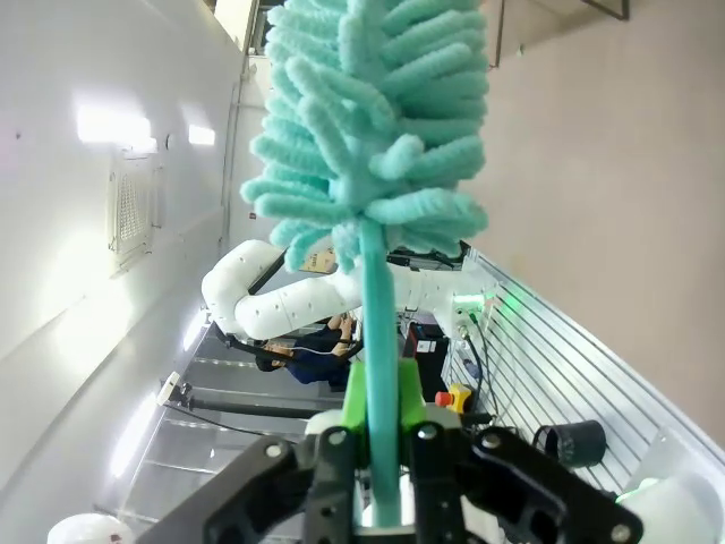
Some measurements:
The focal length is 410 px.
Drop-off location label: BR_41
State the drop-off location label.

The drop-off location label is BR_41.

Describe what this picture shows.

A gripper holds up a fluffy teal duster in an indoor workspace, with a white robot arm, a ridged metal surface and a person in dark clothing behind it.

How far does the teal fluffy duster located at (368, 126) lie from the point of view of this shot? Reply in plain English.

In this image, the depth of the teal fluffy duster located at (368, 126) is roughly 11.0 centimetres.

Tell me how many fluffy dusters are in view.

There is one fluffy duster.

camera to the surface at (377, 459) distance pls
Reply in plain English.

The scene depth at the surface at (377, 459) is 10.9 centimetres.

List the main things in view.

Duster, gripper, white robot arm, person, black cup-like container, red and yellow button, cables, ceiling lights

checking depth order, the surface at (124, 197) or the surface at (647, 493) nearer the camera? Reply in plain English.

Of the surface at (124, 197) and the surface at (647, 493), nearest the camera position is the surface at (647, 493).

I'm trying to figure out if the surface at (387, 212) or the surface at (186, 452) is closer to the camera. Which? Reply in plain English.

In this photo, of the surface at (387, 212) and the surface at (186, 452), the one closer to the camera is the surface at (387, 212).

